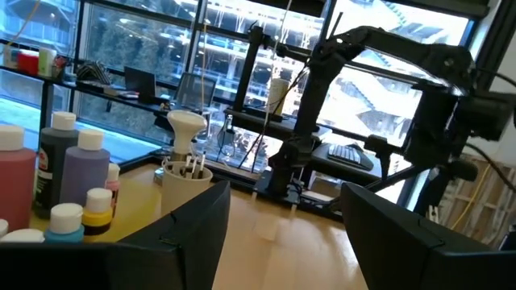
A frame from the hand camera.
> If the camera faces along -z, as in OpenGL, which would have the smaller z coordinate, the blue bottle at [65, 232] or the cup at [181, 188]?
The cup.
> Poking the blue bottle at [65, 232] so it drifts away from the cup at [181, 188]: right or left side, as the camera sees it?
Right.
> Moving straight at a fixed speed, which of the blue bottle at [65, 232] or the cup at [181, 188] would take the camera fewer seconds to touch?
The blue bottle.
> Someone meant to say 'the left one' of the blue bottle at [65, 232] and the cup at [181, 188], as the camera sees them, but said 'the right one' by mistake. Which did they intend, the blue bottle at [65, 232] or the cup at [181, 188]?
The blue bottle.
> Reading the picture downward from its upper edge, which comes last, the cup at [181, 188] or the blue bottle at [65, 232]?
The blue bottle.
